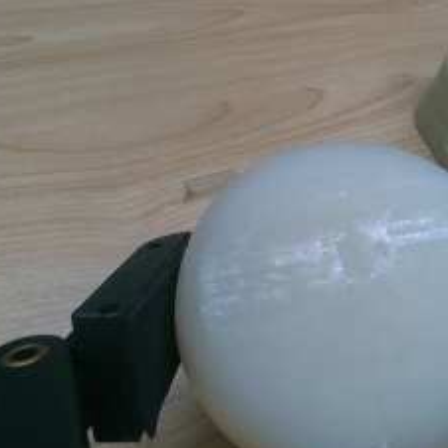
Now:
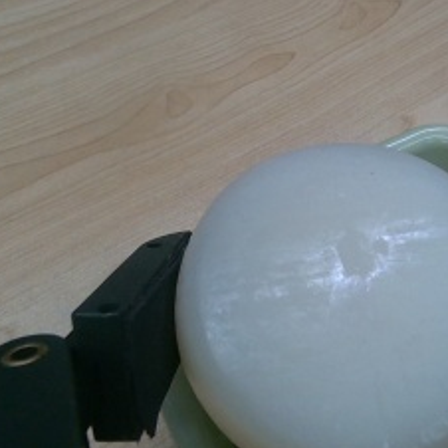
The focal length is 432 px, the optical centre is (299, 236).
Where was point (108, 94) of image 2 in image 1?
out of view
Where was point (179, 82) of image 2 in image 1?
out of view
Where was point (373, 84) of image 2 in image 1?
out of view
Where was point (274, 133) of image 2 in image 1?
out of view
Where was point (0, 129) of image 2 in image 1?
out of view
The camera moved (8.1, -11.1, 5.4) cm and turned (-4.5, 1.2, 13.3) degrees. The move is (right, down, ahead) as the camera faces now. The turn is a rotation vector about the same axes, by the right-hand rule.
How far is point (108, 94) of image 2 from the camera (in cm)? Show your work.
In image 1: out of view, so can't triangulate
Estimated depth ≈ 18.2 cm
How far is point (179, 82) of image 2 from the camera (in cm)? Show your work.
In image 1: out of view, so can't triangulate
Estimated depth ≈ 18.7 cm
